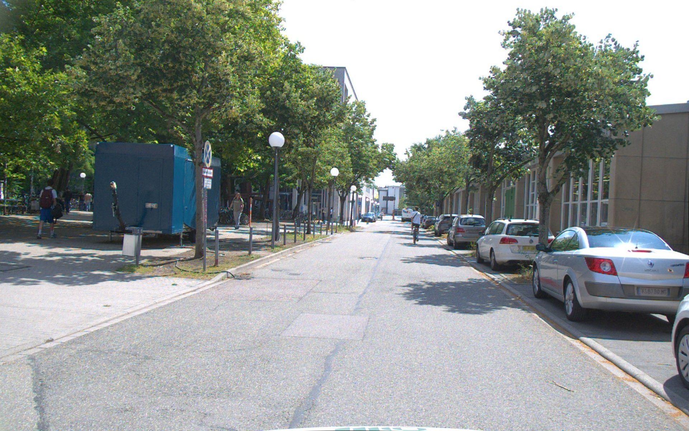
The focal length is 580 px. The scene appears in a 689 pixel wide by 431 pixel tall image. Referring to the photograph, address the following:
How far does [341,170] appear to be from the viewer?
42082 millimetres

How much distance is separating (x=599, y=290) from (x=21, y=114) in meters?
15.8

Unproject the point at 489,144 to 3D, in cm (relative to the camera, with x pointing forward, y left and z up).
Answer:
(2282, -548, 254)

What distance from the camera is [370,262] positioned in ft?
61.3

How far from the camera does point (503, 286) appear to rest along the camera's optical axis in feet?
44.4

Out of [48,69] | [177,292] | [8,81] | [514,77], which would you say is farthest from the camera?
[48,69]

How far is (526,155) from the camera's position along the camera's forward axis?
21635 millimetres

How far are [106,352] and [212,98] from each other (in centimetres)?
998

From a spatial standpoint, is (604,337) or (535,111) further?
(535,111)

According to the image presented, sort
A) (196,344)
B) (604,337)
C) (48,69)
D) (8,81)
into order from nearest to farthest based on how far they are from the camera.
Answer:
(196,344) < (604,337) < (8,81) < (48,69)

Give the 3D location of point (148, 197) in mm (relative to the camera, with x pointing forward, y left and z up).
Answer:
(17559, 6120, 428)

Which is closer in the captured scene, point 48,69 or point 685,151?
point 685,151

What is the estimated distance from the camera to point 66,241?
1801 cm

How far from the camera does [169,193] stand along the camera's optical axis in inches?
690

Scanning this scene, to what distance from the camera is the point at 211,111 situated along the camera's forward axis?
14.7 metres

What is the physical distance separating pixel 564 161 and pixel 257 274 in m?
8.05

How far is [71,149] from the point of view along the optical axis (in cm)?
1719

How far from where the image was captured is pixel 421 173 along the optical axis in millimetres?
47515

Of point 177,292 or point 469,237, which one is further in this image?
point 469,237

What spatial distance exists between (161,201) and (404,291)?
8.93 m

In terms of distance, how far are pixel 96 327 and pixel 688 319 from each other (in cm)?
691

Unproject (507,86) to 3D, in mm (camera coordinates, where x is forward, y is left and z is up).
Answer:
(13797, -3756, 2855)

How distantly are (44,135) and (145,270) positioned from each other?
20.8 ft
